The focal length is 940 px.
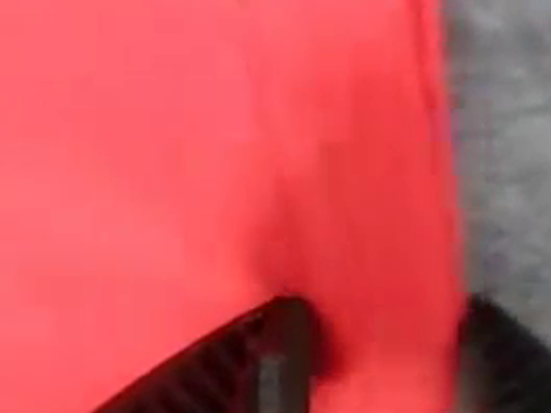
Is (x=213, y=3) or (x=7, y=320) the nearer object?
(x=213, y=3)

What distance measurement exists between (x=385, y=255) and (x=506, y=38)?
30mm

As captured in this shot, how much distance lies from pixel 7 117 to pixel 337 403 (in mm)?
55

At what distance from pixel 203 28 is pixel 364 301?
0.04m

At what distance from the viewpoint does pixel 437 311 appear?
114mm

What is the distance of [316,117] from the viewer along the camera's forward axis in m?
0.10

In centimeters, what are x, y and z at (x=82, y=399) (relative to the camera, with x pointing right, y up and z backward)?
(-2.5, -2.6, -12.9)

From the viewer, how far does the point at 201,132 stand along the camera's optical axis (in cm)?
10.9

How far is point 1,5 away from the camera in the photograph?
0.11 meters

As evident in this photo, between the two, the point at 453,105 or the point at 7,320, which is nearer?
the point at 453,105

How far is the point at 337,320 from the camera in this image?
11.8 cm

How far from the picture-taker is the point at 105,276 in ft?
0.39

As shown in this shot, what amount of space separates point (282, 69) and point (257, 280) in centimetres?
2.9

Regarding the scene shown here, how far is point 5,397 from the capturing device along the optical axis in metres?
0.13

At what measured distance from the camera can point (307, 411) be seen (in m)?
0.12

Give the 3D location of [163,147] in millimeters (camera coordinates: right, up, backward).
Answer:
(-13, 7, -110)

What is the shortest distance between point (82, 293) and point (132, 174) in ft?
0.06

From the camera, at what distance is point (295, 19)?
99mm

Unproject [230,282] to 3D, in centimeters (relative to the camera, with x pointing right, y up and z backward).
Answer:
(-0.6, -0.9, -11.8)
